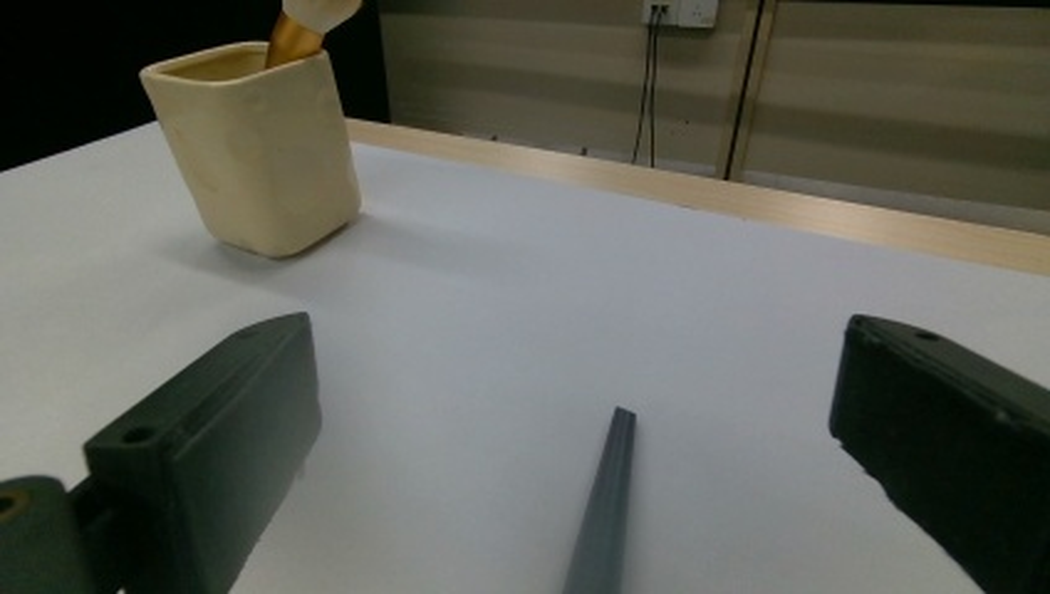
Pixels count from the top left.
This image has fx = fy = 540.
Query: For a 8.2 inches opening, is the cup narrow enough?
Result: Yes
